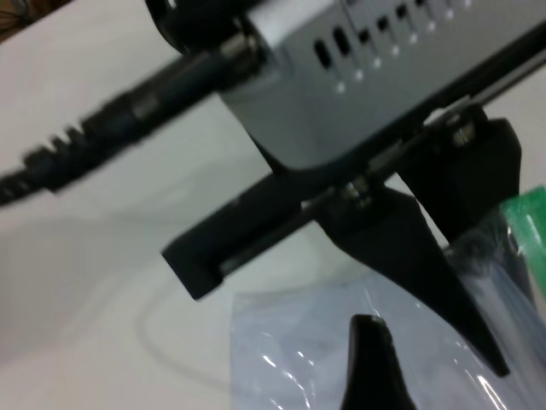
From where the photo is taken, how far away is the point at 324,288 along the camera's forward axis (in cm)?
31.0

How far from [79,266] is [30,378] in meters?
0.080

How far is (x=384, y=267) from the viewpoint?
13.5 centimetres

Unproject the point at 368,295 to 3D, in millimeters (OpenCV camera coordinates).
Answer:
(58, 50, 299)

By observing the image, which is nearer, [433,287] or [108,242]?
[433,287]

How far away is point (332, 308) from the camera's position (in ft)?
0.990

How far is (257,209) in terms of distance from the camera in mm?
139

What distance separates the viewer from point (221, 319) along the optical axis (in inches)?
12.60

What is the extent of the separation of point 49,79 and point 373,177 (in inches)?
18.49

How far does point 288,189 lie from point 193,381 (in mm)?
204

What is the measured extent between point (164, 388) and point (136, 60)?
12.39 inches

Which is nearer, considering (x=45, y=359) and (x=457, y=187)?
(x=457, y=187)

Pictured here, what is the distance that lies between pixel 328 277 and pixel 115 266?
6.04 inches

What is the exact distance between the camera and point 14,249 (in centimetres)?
40.6

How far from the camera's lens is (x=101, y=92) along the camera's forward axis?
0.481 m

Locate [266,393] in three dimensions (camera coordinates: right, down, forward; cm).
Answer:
(-0.1, 10.1, 28.7)

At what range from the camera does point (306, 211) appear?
142 mm

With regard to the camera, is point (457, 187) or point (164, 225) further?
point (164, 225)

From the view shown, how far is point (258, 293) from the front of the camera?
0.322 m

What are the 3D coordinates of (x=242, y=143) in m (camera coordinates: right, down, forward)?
(-0.020, -0.051, 0.395)

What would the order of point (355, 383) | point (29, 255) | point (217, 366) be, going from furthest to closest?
point (29, 255)
point (217, 366)
point (355, 383)

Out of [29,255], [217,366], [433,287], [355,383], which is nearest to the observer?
[355,383]

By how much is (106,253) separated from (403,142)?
285 mm
